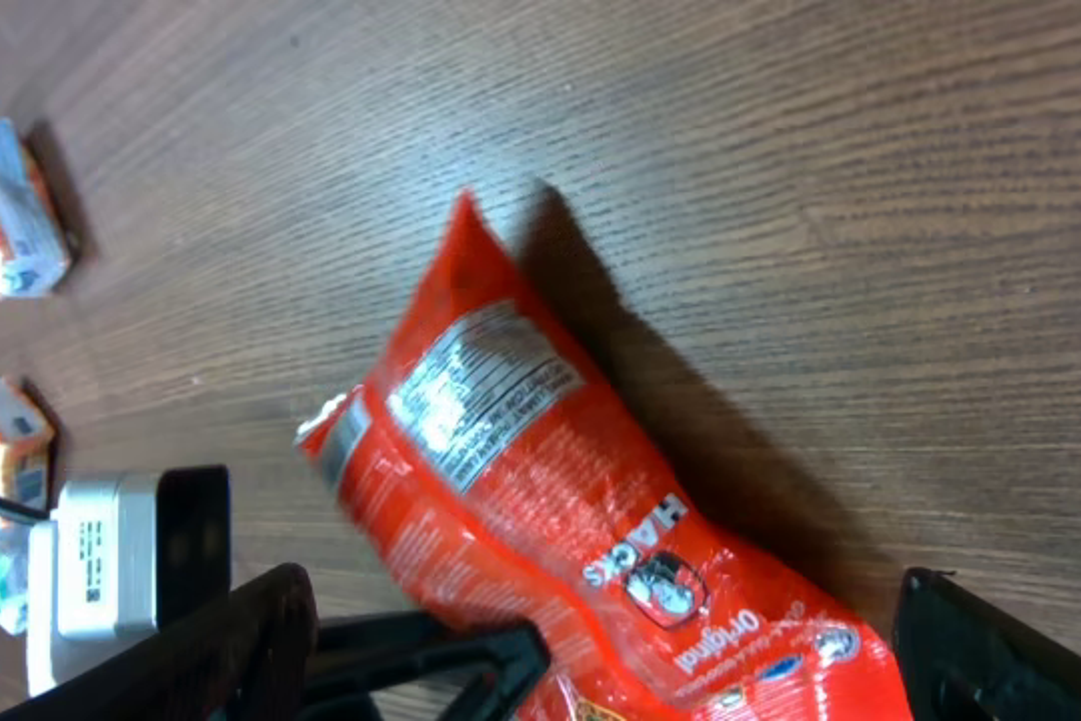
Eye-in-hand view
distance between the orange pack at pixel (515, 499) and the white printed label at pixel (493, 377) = 0.03 m
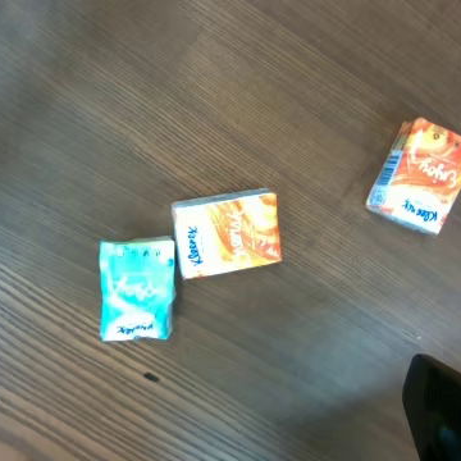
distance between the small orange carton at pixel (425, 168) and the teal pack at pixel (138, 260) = 0.21 m
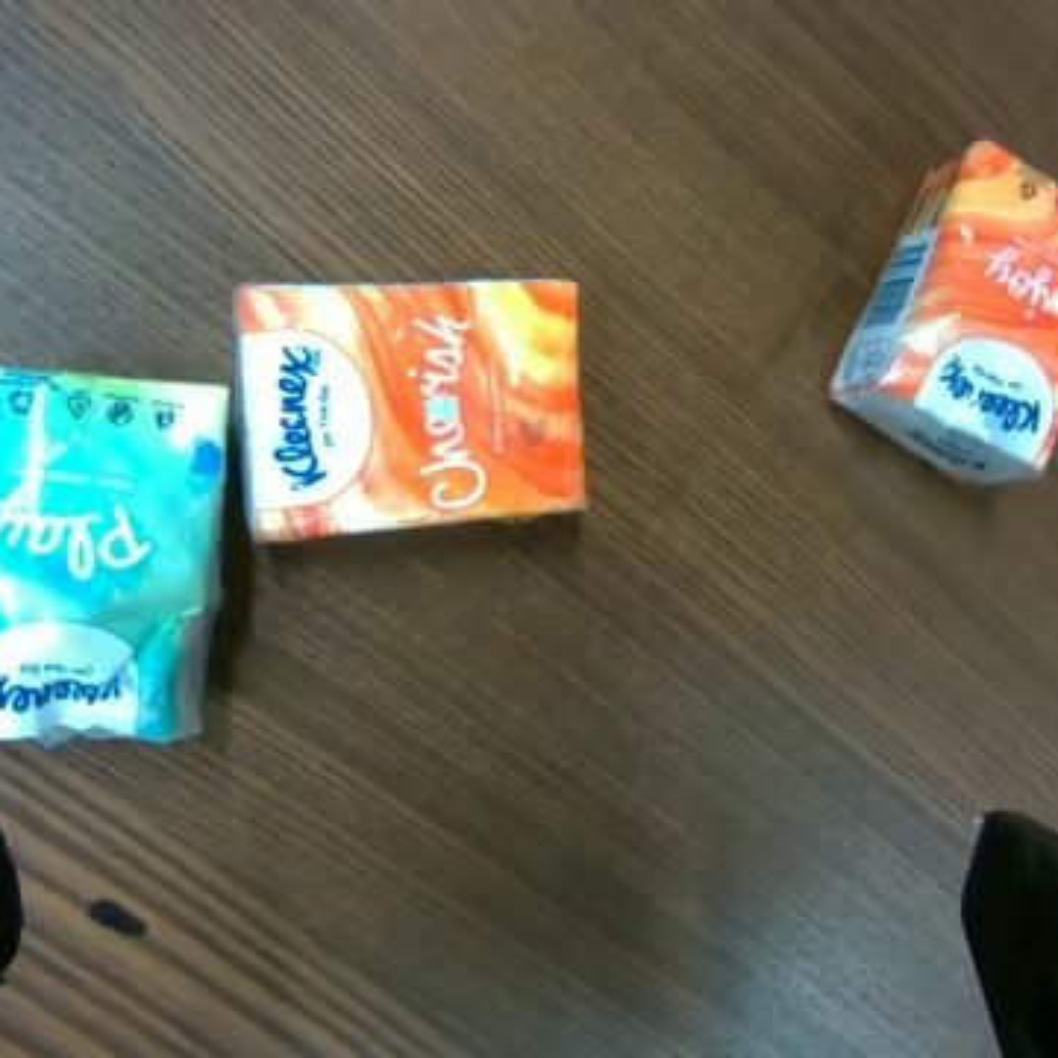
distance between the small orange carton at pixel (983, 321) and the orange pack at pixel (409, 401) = 0.15 m
